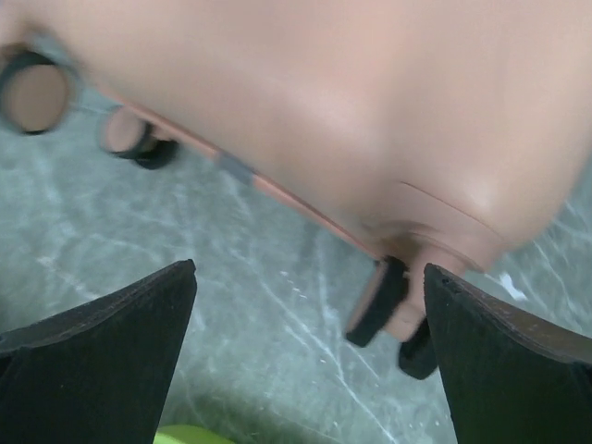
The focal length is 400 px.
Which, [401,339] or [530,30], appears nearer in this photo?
[530,30]

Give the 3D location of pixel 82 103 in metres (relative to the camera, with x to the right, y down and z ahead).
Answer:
(-0.235, -0.131, 0.456)

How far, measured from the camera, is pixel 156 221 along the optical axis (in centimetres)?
43.2

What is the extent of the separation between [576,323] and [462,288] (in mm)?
346

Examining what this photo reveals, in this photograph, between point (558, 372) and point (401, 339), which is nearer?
point (558, 372)

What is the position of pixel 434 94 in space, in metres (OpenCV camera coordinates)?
(0.062, -0.057, 0.173)

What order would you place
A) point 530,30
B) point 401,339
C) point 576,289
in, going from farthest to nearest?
point 576,289
point 401,339
point 530,30

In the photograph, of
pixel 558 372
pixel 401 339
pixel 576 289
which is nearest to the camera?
pixel 558 372

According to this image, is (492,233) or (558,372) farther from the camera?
(492,233)

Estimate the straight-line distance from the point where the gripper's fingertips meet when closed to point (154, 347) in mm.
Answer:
58

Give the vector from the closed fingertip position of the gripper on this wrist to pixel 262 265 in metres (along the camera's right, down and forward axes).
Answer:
(-0.038, 0.026, 0.263)

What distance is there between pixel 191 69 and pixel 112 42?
0.175 ft

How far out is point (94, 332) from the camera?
0.088 m

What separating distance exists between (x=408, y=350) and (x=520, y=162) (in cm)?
10.9

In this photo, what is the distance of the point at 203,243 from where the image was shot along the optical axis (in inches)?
16.66

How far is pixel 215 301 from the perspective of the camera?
41.7 cm

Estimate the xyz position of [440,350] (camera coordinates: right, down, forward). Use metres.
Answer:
(0.047, 0.041, 0.125)

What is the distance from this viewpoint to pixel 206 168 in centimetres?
42.9

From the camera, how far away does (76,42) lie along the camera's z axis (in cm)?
23.9

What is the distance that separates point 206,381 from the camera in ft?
1.352

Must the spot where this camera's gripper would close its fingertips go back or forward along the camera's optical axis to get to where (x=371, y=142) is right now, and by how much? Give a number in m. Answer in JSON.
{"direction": "forward", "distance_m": 0.029}

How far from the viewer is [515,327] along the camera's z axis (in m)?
0.083

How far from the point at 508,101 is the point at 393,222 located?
0.075m

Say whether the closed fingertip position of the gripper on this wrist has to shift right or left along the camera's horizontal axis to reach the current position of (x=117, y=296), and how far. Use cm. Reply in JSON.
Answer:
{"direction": "left", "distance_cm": 5.1}

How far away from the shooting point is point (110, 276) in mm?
435

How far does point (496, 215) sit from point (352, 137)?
7.4cm

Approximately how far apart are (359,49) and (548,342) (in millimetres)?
148
